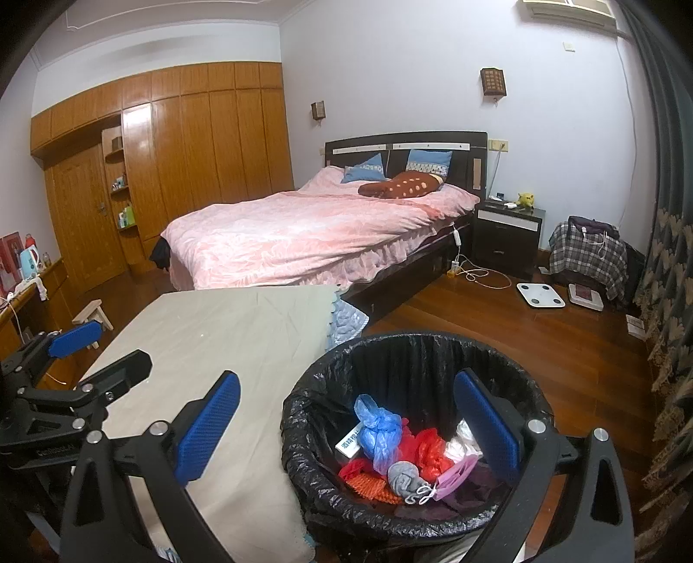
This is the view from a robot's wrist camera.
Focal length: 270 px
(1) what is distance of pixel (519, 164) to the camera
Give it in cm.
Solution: approx. 156.1 centimeters
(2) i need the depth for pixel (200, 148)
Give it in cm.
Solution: approx. 258.9 centimeters
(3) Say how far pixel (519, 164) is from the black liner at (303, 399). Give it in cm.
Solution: approx. 219.2 centimeters
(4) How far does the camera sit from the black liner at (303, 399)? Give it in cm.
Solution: approx. 31.2 centimeters
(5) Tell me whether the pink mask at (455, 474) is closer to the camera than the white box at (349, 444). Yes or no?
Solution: yes
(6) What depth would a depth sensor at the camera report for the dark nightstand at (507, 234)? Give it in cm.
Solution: approx. 155.4 centimeters
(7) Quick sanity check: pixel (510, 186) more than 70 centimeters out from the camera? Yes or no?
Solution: yes
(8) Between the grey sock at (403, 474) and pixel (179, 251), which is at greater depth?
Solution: pixel (179, 251)
